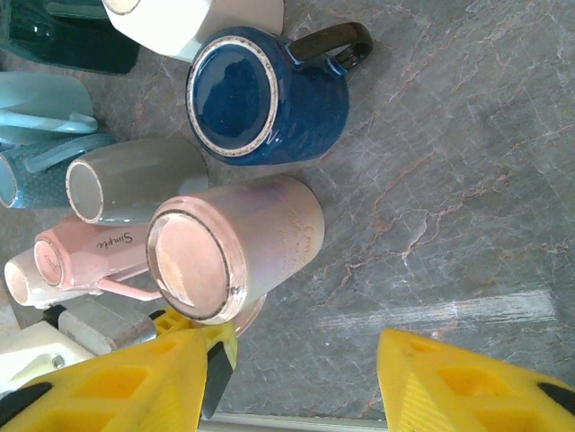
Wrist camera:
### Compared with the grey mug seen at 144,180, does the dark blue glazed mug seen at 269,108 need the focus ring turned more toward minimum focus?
Yes.

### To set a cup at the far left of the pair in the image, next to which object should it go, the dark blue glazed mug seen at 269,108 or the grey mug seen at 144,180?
The grey mug.

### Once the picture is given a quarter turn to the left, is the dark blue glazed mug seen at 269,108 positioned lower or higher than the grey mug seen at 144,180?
Higher.

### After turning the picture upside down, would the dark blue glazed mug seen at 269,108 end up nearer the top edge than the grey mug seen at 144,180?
No.

